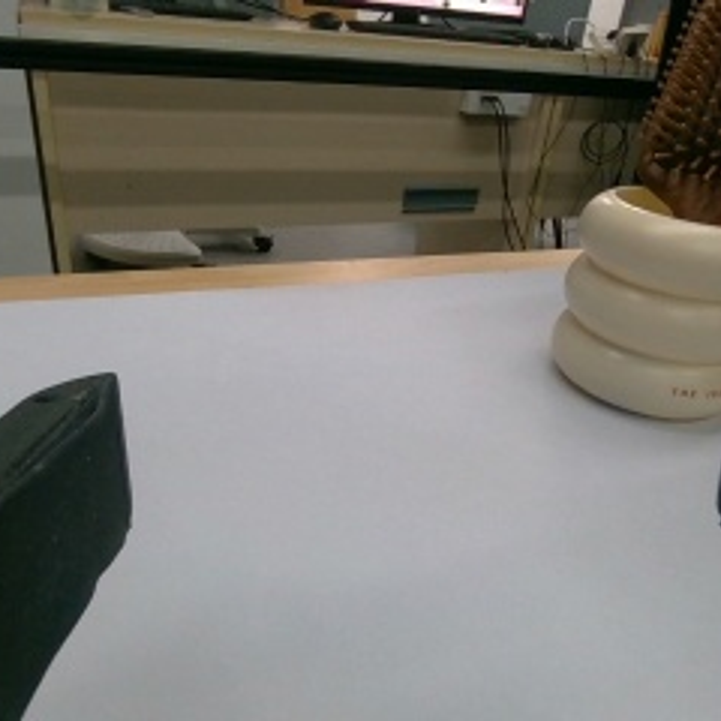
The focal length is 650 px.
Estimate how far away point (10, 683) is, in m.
0.065
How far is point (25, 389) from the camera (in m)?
0.308
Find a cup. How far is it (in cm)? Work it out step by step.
Position in the image: (677, 328)
Edges: (651, 417), (692, 223)
Span in the image = √((692 - 651)² + (417 - 223)²) = 198 px
Real span ≈ 9.6 cm
Distance from the camera = focal length × real span / span in the image = 650 × 9.6 / 198 = 31.5 cm
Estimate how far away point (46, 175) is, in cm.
129.2
